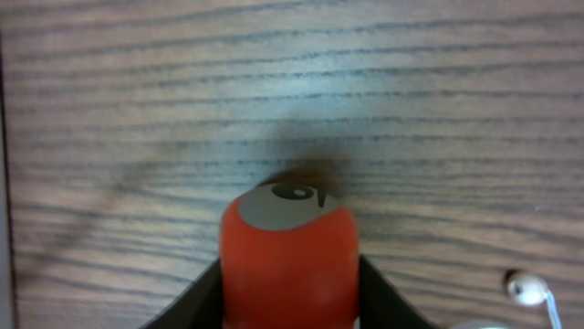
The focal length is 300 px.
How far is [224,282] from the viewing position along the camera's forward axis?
7.5 cm

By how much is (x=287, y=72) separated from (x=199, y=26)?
0.041 m

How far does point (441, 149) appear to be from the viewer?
0.121 meters

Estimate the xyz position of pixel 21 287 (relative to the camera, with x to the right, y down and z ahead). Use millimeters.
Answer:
(-118, 55, 130)

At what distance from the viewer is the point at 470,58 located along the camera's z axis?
119 mm

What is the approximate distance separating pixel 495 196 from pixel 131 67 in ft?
0.526

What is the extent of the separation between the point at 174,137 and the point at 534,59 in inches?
5.90

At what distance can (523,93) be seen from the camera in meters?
0.119

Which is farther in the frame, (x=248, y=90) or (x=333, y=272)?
(x=248, y=90)

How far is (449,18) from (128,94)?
5.33 inches

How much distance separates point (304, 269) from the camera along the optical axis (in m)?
0.072

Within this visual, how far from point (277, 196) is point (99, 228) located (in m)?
0.086

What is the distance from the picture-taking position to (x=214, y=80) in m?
0.122

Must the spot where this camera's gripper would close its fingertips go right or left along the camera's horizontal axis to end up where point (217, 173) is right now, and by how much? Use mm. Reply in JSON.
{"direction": "left", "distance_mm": 30}

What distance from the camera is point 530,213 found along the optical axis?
0.121m

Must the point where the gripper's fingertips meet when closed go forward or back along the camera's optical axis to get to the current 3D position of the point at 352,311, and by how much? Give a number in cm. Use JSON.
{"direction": "back", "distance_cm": 1.8}

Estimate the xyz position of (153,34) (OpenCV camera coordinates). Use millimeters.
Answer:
(-56, -53, 122)

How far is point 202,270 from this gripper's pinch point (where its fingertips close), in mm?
50

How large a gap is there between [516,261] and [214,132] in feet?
0.449

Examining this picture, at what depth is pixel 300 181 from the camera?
123 millimetres

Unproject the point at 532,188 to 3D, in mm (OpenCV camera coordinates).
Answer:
(100, 10, 120)

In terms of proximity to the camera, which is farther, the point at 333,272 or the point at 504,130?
the point at 504,130

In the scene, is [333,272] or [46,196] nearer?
[333,272]

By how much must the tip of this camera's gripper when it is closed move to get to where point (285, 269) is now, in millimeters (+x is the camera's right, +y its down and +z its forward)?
(-1, -9, -23)

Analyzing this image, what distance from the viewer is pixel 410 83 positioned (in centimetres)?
12.0
